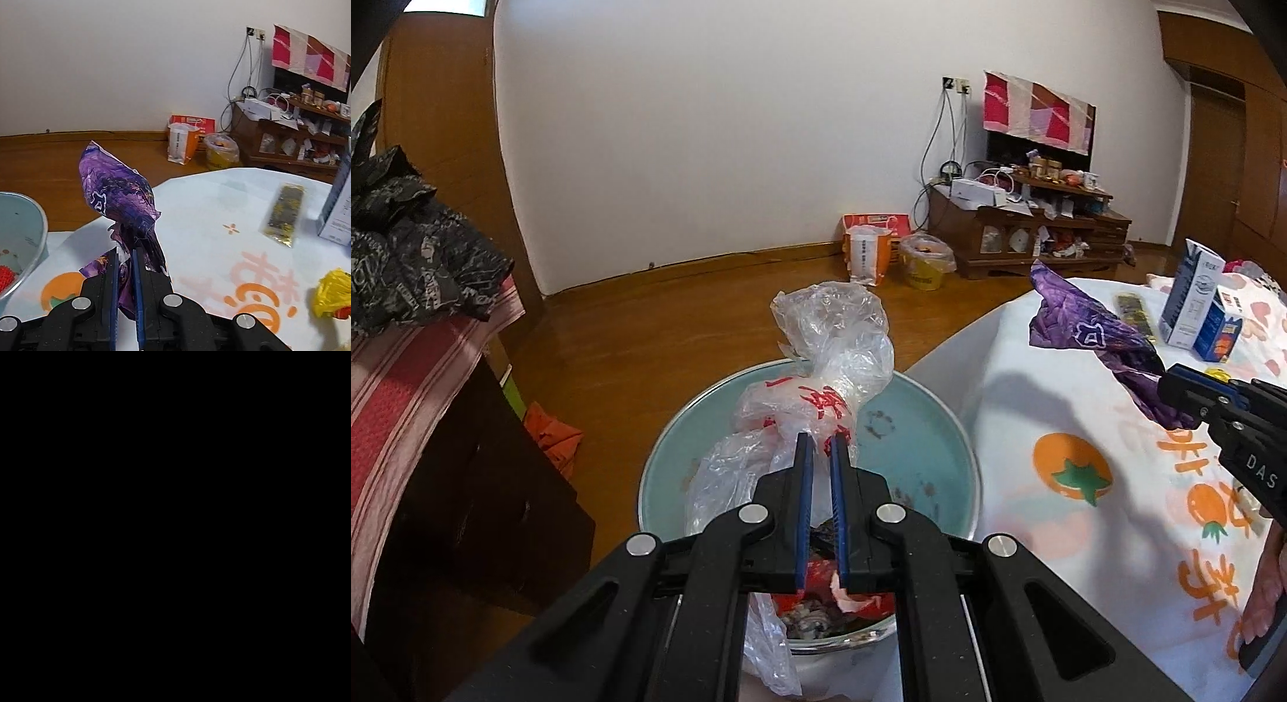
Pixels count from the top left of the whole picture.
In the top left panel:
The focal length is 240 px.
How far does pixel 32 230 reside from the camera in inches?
11.93

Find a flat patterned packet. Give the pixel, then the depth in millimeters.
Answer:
(285, 214), 289 millimeters

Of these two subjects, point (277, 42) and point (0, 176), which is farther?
point (277, 42)

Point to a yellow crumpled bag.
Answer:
(350, 303)

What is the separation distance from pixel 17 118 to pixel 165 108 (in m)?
1.35

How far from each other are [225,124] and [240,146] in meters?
0.32

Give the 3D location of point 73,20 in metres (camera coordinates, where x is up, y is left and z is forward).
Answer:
(1.253, 0.708, 1.461)

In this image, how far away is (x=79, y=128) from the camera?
1950mm

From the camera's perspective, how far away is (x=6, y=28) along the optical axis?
1333 mm

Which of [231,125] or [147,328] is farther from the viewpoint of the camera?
[231,125]

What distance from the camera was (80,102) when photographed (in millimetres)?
1832

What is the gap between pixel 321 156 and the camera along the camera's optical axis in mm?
1847

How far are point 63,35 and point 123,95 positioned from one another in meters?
0.72

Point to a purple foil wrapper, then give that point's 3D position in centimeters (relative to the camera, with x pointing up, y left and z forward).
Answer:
(117,195), at (-1.4, 4.0, 16.0)

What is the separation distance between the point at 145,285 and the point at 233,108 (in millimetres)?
2050

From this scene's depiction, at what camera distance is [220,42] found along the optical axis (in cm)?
171.1

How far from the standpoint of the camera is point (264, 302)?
0.619ft

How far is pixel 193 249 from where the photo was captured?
0.767ft

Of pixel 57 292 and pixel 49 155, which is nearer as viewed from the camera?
pixel 57 292

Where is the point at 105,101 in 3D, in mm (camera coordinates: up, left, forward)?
(629, 561, 1863)
